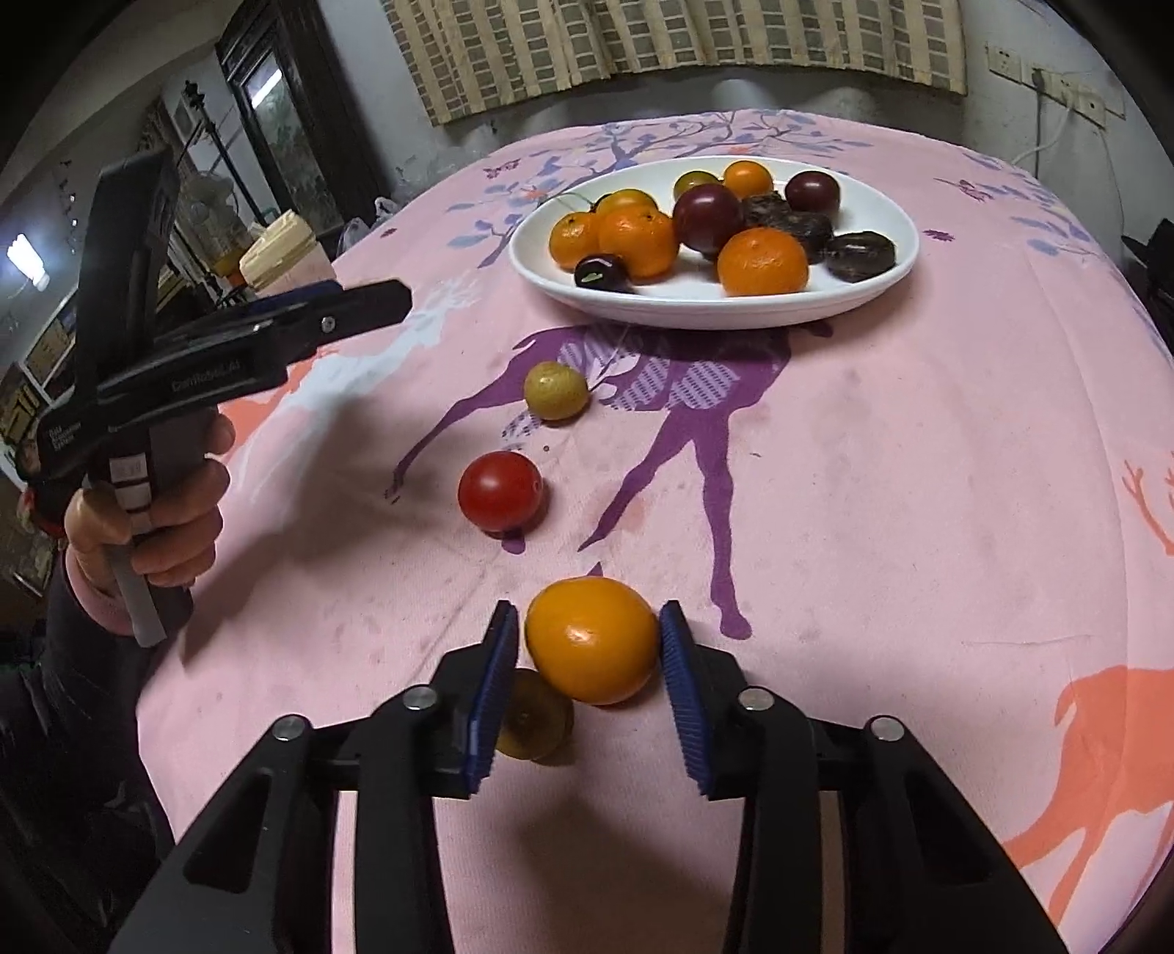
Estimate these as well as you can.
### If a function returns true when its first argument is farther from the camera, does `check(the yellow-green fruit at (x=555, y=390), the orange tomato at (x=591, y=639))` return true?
yes

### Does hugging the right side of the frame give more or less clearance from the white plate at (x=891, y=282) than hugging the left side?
less

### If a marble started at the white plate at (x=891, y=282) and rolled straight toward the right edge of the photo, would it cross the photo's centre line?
no

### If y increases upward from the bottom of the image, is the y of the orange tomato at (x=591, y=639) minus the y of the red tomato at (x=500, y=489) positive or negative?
negative

